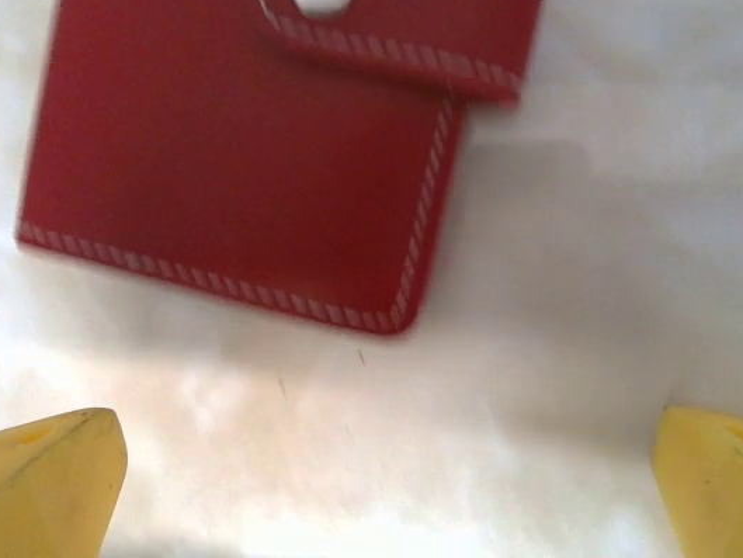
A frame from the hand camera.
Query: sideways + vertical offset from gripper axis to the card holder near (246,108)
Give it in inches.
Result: 0.9 left, then 2.0 up
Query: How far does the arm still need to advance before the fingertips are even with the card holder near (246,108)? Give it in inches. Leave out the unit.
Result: 0.9
